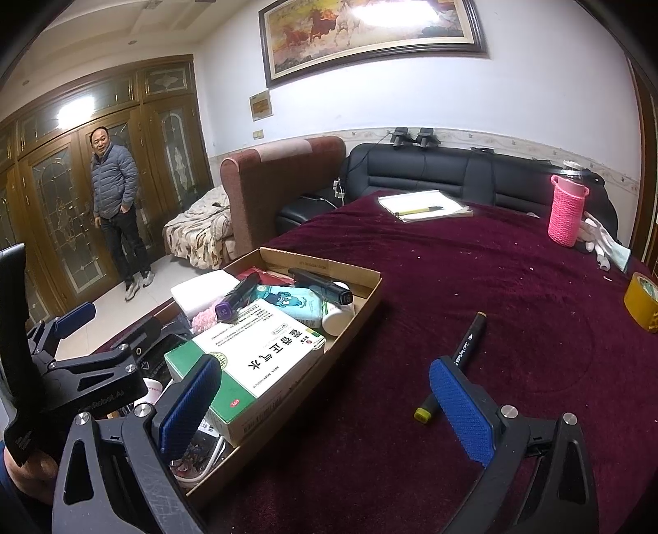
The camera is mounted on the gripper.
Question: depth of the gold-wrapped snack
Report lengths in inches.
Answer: no gold-wrapped snack visible

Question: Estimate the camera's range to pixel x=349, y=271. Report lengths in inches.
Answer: 12.0 inches

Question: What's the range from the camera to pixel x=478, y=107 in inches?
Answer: 42.6 inches

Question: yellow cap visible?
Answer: yes

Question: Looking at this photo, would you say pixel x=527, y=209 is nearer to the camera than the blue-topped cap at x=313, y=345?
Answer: not in the image

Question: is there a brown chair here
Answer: yes

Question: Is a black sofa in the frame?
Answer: yes

